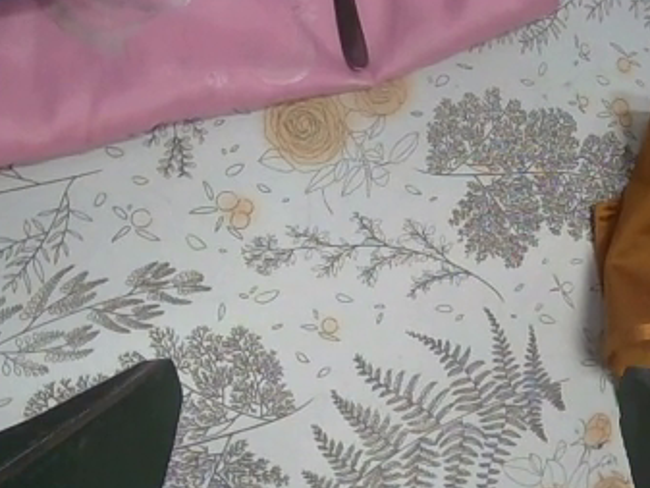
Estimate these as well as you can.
### The point at [213, 321] — depth?
A. 16.3 cm
B. 8.0 cm
C. 68.0 cm
D. 33.2 cm
D. 33.2 cm

### Using depth, how far is the point at [406, 388] from the point at [257, 60]?
A. 24.5 cm
B. 10.9 cm
C. 7.3 cm
D. 16.4 cm
D. 16.4 cm

### Estimate how far from the lens the point at [257, 60] is.
A. 33.6 cm
B. 65.3 cm
A. 33.6 cm

### The point at [228, 24] and the point at [585, 400]: which of them is farther from the lens?
A. the point at [585, 400]
B. the point at [228, 24]
A. the point at [585, 400]

### The point at [213, 321] and the point at [284, 22]: distance?
A. 25.1 cm
B. 13.5 cm
B. 13.5 cm

### How far does the camera sit from the point at [284, 22]?
A. 22.4 cm
B. 34.4 cm
B. 34.4 cm

### I'd like the distance from the camera to the point at [359, 211].
A. 35.5 cm
B. 72.0 cm
C. 146.1 cm
A. 35.5 cm

